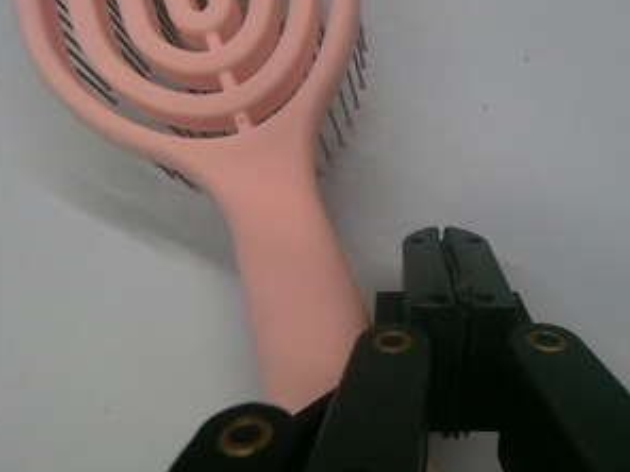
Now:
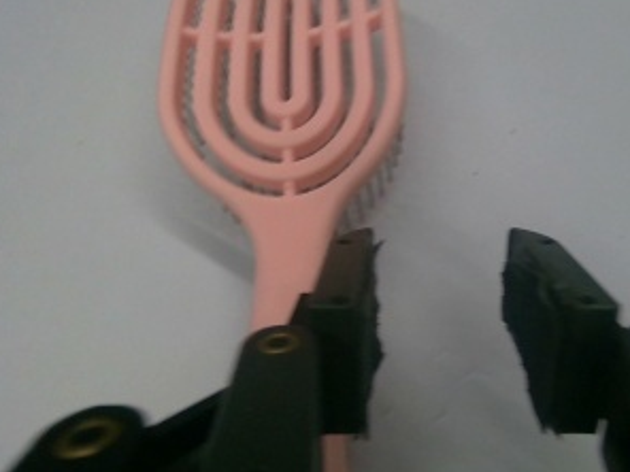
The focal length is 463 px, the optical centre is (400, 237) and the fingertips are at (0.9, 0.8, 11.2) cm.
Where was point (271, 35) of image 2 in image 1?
out of view
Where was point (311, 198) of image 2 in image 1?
[275, 126]
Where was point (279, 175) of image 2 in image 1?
[224, 107]
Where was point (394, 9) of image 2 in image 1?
out of view
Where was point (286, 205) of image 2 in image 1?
[245, 141]
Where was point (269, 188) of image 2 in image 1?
[212, 129]
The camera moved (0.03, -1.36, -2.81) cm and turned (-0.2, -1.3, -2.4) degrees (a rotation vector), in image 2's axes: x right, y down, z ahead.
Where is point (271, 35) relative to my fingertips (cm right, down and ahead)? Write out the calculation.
In image 1: out of view, so can't triangulate
Depth ~ 14.1 cm
Right of the camera = (x - centre x) * depth / focal length = (271 - 400) * 14.1 / 463 = -3.9 cm
Down from the camera = (y - centre y) * depth / focal length = (35 - 237) * 14.1 / 463 = -6.2 cm
Offset = (right, down, depth) - fingertips = (-3.9, -6.2, 14.1) - (0.9, 0.8, 11.2) = (-4.8, -7.0, 2.9) cm
Would the fingertips close on that exact spot? no
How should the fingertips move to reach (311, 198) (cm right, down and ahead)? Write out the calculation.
In image 1: (275, 126)
Lens distortion: small
With the camera's turn undone = (275, 126) rotated by (0.2, 1.3, 2.4) degrees = (291, 120)
Parallax in y = 120 - 198 = -78 px
Pixels from centre = 120 - 237 = -117 px
Depth = (focal length * move down - pixels from centre * move ahead) / parallax = (463 * (-1.36) - (-117) * (-2.81)) / (-78) = (-629.68 - 328.77) / (-78) = -958.45 / (-78) = 12.3 cm
Right of the camera = (x - centre x) * depth / focal length = (311 - 400) * 12.3 / 463 = -2.4 cm
Down from the camera = (y - centre y) * depth / focal length = (198 - 237) * 12.3 / 463 = -1.0 cm
Offset = (right, down, depth) - fingertips = (-2.4, -1.0, 12.3) - (0.9, 0.8, 11.2) = (-3.3, -1.8, 1.1) cm
Would the fingertips close on that exact spot? no
